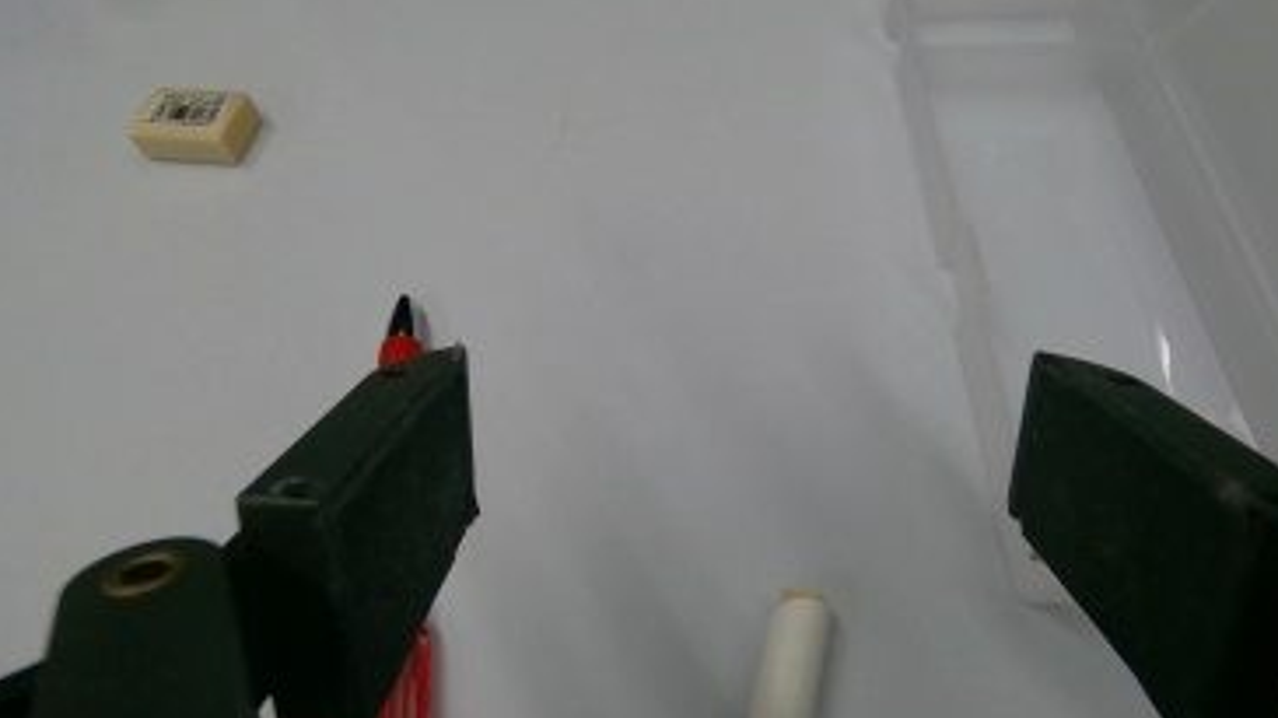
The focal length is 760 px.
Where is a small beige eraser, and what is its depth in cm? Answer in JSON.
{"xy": [197, 127], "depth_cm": 24.4}
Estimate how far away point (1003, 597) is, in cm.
17.0
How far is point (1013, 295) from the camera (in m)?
0.213
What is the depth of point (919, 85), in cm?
24.5
